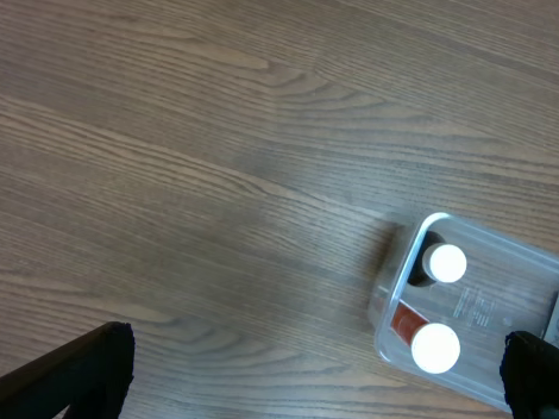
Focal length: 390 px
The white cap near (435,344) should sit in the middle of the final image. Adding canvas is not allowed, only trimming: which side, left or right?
left

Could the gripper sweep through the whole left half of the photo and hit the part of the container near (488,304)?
no

